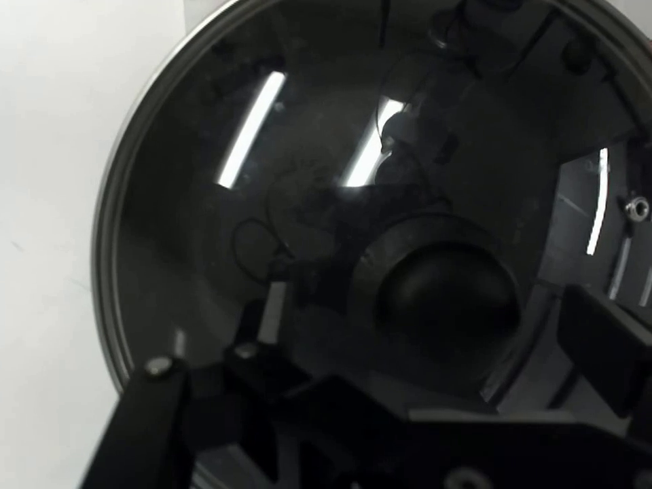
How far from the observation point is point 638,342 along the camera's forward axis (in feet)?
0.410

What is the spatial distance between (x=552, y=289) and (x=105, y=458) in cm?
25.5

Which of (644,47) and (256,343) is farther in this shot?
(644,47)

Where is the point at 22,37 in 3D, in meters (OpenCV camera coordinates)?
(-0.178, -0.122, 0.296)

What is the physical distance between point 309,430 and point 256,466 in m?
0.031

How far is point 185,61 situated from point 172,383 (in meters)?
0.146

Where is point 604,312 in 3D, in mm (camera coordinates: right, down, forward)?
(77, 19, 137)

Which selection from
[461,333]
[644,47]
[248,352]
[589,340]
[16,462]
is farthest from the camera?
[16,462]

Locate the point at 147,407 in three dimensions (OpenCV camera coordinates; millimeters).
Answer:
(-35, 32, 97)

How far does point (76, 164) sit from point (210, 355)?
0.143m

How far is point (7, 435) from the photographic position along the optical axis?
1.078 ft

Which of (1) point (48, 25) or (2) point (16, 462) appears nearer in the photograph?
(1) point (48, 25)

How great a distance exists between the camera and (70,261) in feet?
1.032

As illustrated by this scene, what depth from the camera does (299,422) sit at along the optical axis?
9.1 centimetres

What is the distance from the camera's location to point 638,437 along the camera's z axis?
8.4 centimetres

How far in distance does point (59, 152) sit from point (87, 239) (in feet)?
0.180

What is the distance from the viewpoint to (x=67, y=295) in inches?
12.50

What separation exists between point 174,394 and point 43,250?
0.258m

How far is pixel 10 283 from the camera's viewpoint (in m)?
0.315

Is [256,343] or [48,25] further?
[48,25]

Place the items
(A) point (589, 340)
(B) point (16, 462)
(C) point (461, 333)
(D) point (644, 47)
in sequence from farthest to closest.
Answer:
(B) point (16, 462) → (D) point (644, 47) → (C) point (461, 333) → (A) point (589, 340)

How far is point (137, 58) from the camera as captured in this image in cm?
29.9

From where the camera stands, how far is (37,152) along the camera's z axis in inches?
11.99
